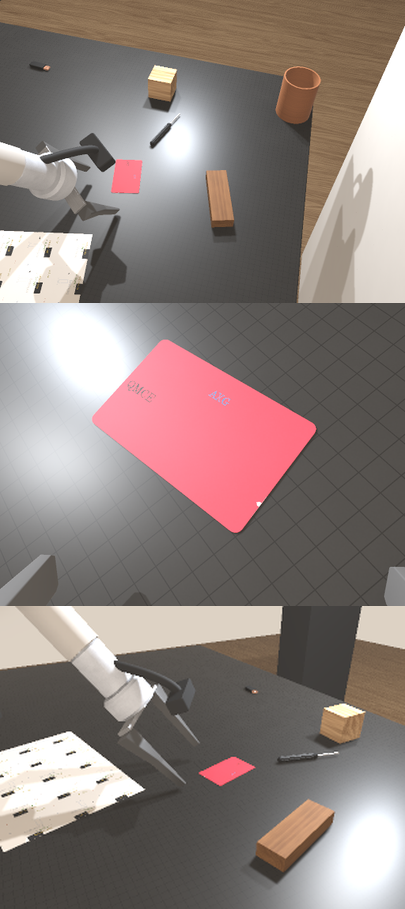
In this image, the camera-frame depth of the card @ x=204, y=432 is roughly 14.2 cm.
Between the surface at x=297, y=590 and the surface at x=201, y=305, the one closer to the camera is the surface at x=297, y=590.
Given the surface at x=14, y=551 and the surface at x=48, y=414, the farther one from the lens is the surface at x=48, y=414.
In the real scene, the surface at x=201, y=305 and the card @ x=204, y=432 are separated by 7.1 cm, point to point.
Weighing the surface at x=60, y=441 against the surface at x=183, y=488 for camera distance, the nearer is the surface at x=183, y=488.
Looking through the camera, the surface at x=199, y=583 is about 12.2 cm away.
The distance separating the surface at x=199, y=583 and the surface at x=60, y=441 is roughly 9.0 cm.
